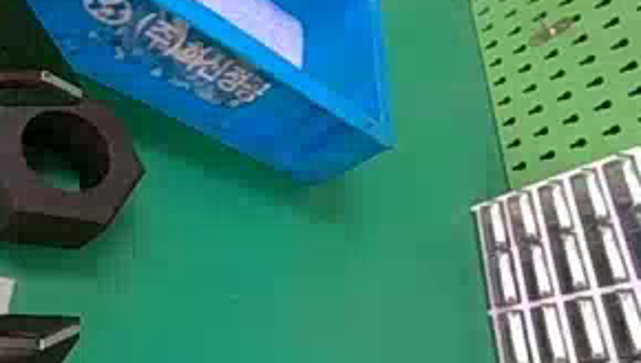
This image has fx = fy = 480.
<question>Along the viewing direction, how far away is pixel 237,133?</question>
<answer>approx. 41.9 cm</answer>
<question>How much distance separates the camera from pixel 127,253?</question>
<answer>approx. 31.9 cm</answer>
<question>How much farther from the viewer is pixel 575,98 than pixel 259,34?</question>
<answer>approx. 35.5 cm</answer>
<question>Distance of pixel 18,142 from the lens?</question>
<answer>approx. 24.5 cm</answer>
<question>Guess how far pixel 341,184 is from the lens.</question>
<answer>approx. 53.0 cm</answer>
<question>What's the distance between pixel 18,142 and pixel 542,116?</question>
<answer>approx. 85.8 cm</answer>
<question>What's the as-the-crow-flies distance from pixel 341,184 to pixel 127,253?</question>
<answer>approx. 26.6 cm</answer>
